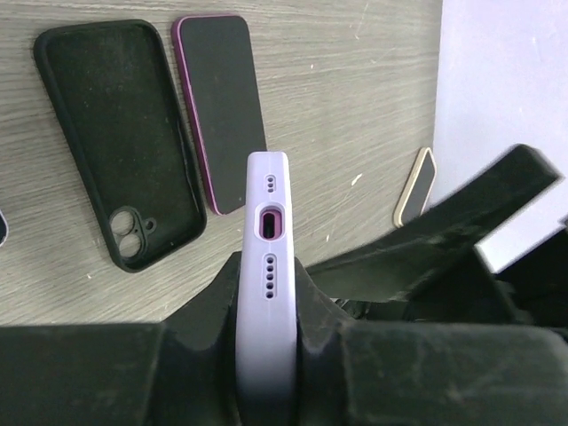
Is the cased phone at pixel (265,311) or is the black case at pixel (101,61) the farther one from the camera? It would be the black case.
